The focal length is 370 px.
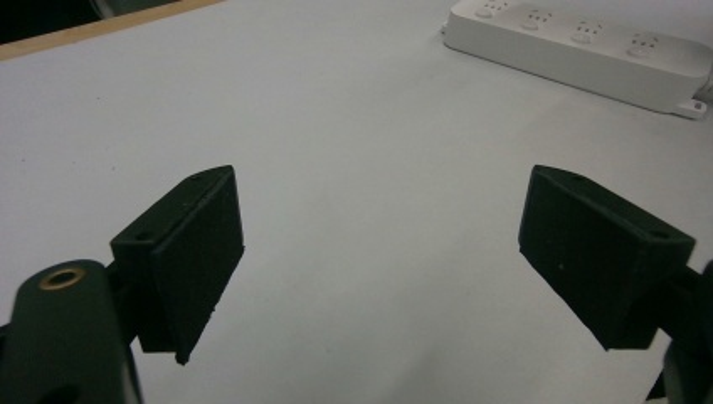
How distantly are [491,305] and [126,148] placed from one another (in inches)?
10.24

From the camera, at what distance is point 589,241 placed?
8.1 cm

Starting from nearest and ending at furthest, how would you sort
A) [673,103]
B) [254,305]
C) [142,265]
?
[142,265], [254,305], [673,103]

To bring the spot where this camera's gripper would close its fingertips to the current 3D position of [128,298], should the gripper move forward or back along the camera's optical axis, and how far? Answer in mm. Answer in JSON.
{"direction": "back", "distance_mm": 39}

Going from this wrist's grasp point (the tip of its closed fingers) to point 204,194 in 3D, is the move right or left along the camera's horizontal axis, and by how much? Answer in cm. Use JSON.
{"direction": "left", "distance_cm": 4.0}

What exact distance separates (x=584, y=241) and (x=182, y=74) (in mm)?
351

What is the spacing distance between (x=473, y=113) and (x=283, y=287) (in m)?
0.197

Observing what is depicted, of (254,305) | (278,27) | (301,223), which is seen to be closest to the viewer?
(254,305)

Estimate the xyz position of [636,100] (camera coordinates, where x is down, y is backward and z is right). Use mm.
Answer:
(-80, -285, 220)

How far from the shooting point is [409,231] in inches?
8.09

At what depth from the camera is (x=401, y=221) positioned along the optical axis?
21.1cm

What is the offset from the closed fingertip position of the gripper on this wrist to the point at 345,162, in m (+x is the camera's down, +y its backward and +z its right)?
(-0.022, -0.139, -0.012)

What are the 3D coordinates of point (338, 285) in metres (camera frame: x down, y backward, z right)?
(0.041, -0.183, -0.009)

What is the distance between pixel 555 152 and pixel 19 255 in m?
0.332

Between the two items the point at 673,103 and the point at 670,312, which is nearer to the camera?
the point at 670,312

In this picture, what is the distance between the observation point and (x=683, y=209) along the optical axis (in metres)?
0.214

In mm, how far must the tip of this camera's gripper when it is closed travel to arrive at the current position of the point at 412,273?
92

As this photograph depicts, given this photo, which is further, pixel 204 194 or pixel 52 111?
pixel 52 111

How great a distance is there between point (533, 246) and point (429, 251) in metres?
0.097

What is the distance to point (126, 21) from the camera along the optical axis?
0.412 m

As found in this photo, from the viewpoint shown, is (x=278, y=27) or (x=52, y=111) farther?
(x=278, y=27)

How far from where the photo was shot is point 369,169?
0.791 ft

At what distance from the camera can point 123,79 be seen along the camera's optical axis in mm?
328

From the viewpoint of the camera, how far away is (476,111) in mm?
285

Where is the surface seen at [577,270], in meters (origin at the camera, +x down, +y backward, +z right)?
(0.016, -0.085, 0.052)

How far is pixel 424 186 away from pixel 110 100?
27.2 centimetres

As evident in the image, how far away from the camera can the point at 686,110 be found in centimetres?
27.1
